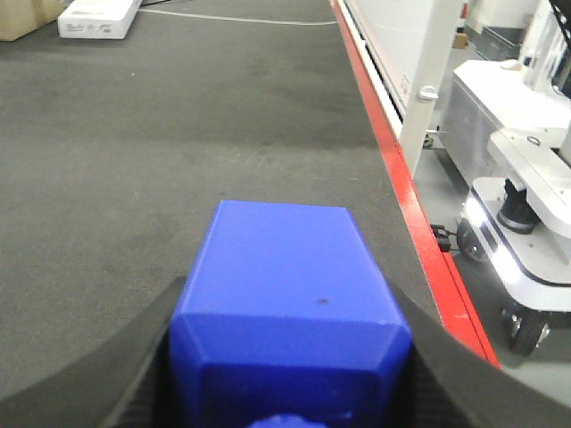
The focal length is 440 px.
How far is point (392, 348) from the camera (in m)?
0.09
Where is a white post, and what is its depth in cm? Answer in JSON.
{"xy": [429, 80], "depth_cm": 63.2}
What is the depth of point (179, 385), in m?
0.09
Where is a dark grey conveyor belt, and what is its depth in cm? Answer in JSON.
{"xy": [178, 134], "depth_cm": 68.9}
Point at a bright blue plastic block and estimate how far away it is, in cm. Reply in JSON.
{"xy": [286, 276], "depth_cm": 9.9}
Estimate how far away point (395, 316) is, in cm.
8.9
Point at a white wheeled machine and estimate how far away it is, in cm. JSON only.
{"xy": [527, 204], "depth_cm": 120.2}
